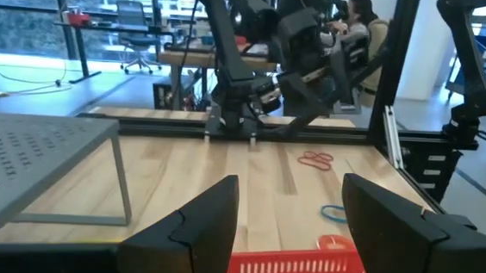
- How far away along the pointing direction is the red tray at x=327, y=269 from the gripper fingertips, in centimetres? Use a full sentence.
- Projected onto the approach axis, the distance from the fingertips to the red tray at x=327, y=269 comes to 13.9 cm.
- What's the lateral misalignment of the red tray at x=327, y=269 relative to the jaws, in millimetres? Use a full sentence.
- The lateral shift required before the jaws line up with the red tray at x=327, y=269 is 54 mm to the right.
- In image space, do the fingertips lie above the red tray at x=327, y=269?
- Yes.
